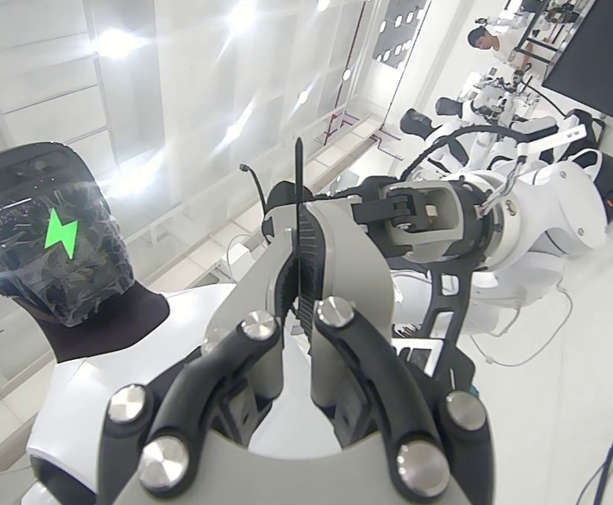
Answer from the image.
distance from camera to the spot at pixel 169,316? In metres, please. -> 0.427 m or so.
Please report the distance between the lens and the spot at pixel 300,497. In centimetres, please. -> Somewhere near 6.0 cm.
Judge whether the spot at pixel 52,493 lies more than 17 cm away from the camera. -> yep
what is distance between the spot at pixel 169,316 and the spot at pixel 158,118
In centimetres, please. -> approx 351.0 cm
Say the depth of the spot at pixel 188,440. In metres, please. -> It's roughly 0.066 m from the lens.
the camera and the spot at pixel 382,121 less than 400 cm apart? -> nope
